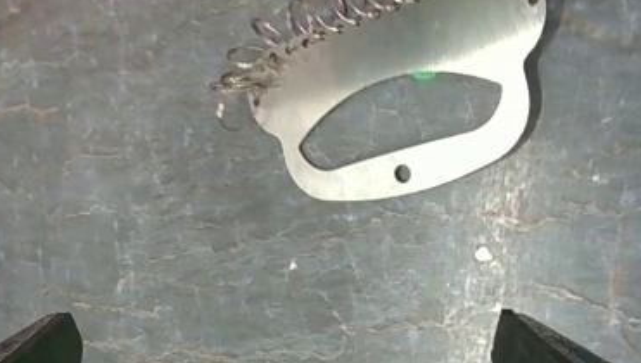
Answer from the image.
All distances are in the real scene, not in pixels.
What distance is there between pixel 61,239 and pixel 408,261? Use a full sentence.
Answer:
The actual distance between pixel 61,239 and pixel 408,261 is close to 0.242 m.
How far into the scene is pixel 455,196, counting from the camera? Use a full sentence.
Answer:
Relative to the camera, pixel 455,196 sits at a depth of 0.320 m.
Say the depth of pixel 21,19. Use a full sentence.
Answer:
Pixel 21,19 lies at roughly 0.479 m from the camera.
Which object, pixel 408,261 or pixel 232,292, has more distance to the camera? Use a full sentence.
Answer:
Looking at pixel 408,261 and pixel 232,292, the one further back is pixel 232,292.
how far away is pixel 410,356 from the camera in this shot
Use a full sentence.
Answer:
Pixel 410,356 is at a depth of 0.333 m.
